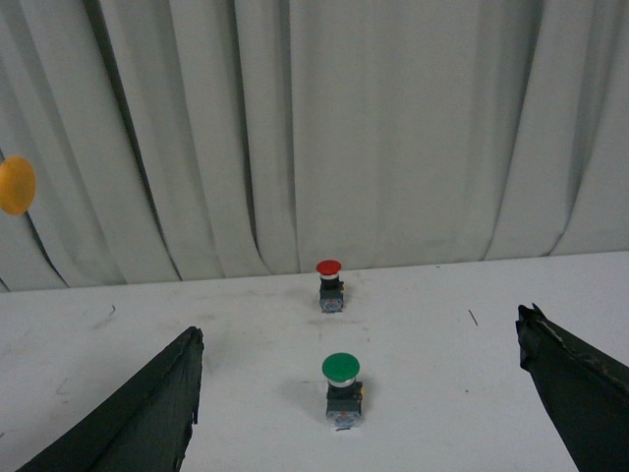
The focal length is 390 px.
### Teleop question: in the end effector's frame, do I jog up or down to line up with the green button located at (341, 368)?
Move down.

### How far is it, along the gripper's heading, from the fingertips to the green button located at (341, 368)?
About 20.1cm along the axis.

